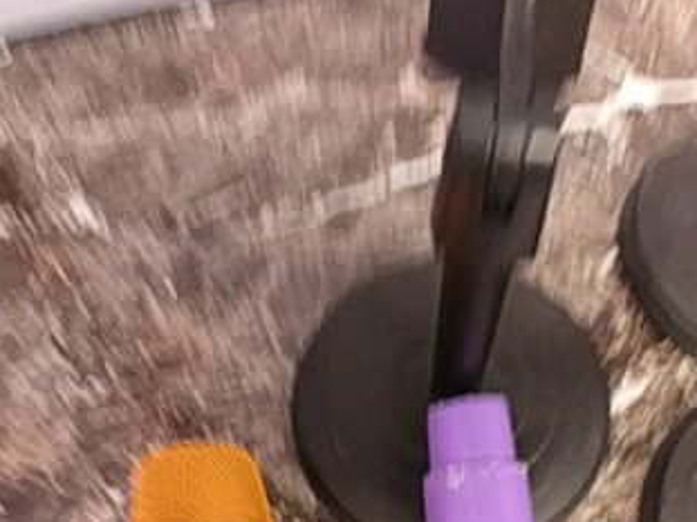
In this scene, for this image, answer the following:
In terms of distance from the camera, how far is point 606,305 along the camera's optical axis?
0.284m

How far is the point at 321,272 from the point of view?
298 mm

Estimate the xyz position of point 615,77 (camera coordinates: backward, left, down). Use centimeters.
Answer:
(-34.0, -12.3, -8.8)

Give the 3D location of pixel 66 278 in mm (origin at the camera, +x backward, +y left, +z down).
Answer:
(-306, 117, 6)

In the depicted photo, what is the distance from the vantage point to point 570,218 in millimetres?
304

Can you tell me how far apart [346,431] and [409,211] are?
10.0 cm

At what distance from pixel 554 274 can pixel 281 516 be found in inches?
5.44

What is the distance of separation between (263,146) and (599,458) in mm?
188

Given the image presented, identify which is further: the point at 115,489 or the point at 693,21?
the point at 693,21

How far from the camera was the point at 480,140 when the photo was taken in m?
0.129

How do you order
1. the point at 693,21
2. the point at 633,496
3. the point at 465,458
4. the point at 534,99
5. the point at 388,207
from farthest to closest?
the point at 693,21 > the point at 388,207 > the point at 633,496 > the point at 465,458 > the point at 534,99

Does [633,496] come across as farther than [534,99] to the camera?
Yes

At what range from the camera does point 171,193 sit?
12.67 inches

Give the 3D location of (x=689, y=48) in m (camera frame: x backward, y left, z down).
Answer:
(-0.349, -0.166, -0.110)

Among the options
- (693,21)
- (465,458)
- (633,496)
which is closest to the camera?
(465,458)

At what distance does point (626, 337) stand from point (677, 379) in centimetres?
2.6

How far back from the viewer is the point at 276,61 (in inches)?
13.97

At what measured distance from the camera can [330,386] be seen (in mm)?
257

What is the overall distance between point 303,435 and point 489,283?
111 mm

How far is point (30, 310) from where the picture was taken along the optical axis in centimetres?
30.0

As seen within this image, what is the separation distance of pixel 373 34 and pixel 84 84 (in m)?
0.142

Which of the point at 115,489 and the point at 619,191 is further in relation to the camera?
the point at 619,191

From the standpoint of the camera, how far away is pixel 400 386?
0.252 metres
